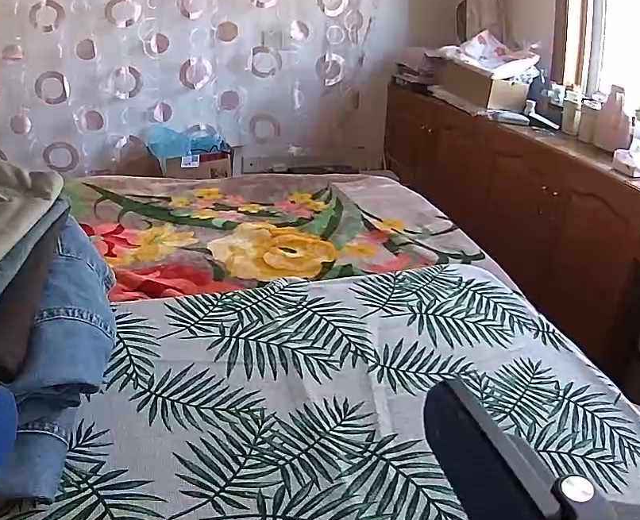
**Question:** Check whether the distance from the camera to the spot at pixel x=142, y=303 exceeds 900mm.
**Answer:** No

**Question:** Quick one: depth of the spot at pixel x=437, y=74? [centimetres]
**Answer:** From where the picture was taken, the spot at pixel x=437, y=74 is about 200.4cm away.

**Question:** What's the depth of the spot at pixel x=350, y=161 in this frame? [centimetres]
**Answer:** In this image, the depth of the spot at pixel x=350, y=161 is roughly 231.5cm.

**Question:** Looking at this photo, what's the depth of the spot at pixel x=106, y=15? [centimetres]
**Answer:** The camera is separated from the spot at pixel x=106, y=15 by 165.1cm.

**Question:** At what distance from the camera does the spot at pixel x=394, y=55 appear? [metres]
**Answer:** The spot at pixel x=394, y=55 lies at roughly 2.188m from the camera.

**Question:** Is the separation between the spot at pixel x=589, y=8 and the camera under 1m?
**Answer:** No

